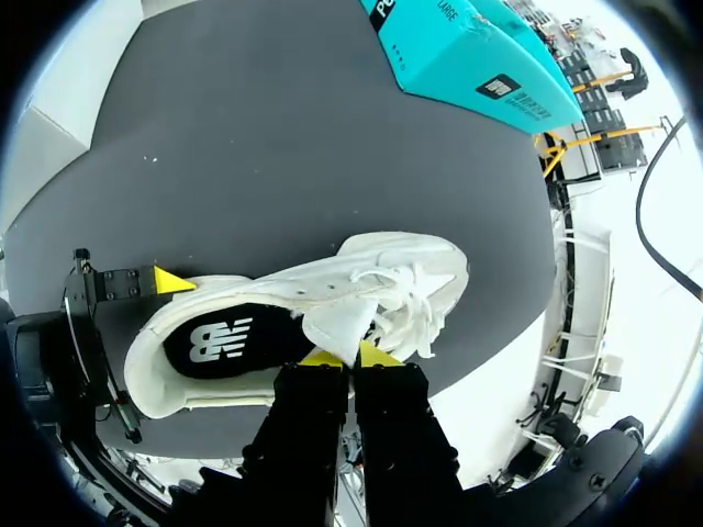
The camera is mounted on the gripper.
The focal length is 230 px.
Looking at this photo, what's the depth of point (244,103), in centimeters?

18.1 cm.

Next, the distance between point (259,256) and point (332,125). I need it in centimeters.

15.1 cm.

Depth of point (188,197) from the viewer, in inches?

6.7 in.

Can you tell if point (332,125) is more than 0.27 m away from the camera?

No.

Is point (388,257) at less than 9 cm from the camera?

No.

